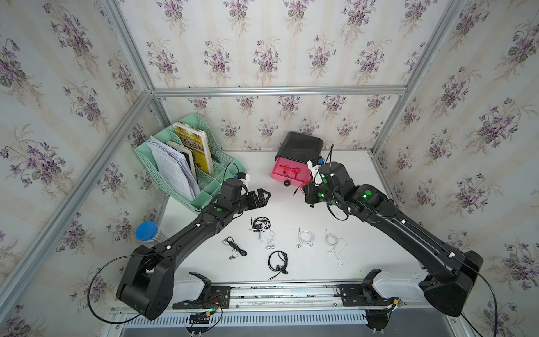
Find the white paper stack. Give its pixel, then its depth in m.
(171, 163), 0.848 m
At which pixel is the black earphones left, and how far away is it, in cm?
(229, 241), 87.9 cm
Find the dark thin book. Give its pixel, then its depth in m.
(186, 152), 0.931 m
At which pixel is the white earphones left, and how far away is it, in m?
(267, 237), 0.897 m
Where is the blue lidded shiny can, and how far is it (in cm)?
(144, 231), 71.0 cm
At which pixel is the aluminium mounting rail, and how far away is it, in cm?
(265, 295), 76.3 cm
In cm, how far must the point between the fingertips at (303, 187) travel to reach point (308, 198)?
11.2
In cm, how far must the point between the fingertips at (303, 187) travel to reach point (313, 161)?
13.6
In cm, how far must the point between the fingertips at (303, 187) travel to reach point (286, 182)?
17.3
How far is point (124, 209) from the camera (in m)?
0.815
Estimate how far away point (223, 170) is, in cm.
103.8
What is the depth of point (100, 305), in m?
0.689
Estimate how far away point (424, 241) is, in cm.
42.9
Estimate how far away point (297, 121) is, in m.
1.128
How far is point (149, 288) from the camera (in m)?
0.408
